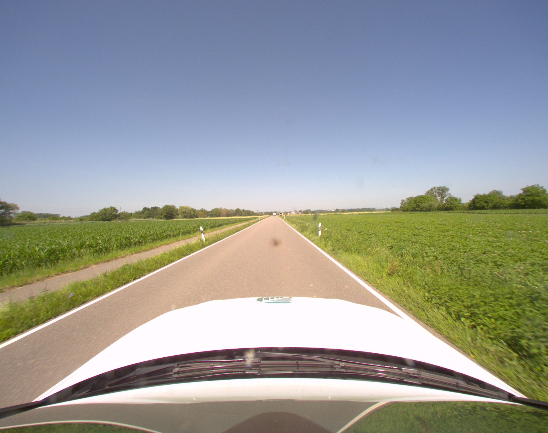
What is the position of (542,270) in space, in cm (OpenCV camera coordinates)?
(625, 123, 520)

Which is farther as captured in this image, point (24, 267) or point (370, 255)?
point (24, 267)

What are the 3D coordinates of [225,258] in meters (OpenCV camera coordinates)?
(-1.75, 1.50, 7.90)

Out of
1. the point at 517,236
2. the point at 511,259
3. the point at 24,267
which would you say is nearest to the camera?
the point at 511,259

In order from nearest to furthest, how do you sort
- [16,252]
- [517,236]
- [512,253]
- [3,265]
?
[512,253] < [3,265] < [16,252] < [517,236]

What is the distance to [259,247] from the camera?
1021 cm

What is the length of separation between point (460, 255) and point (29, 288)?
40.2 ft

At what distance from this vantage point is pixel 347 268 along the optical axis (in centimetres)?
630

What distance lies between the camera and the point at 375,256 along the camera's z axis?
20.5 feet

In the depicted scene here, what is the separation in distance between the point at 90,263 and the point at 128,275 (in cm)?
525

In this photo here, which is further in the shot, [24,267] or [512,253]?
[24,267]

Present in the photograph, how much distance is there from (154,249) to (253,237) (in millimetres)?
6271

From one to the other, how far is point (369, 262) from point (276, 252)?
3.68 metres

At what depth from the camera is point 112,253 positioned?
11236mm

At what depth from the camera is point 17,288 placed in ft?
21.0

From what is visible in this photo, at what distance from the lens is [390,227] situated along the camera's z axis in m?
19.2

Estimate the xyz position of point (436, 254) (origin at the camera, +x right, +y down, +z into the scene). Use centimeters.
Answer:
(475, 110, 649)

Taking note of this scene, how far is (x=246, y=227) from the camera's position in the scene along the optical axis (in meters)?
29.1

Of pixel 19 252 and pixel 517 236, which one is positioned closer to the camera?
pixel 19 252

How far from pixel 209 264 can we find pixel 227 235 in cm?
1071

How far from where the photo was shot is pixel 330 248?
29.6 ft

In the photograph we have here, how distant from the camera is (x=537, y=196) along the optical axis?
248 feet

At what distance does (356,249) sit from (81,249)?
40.2 ft
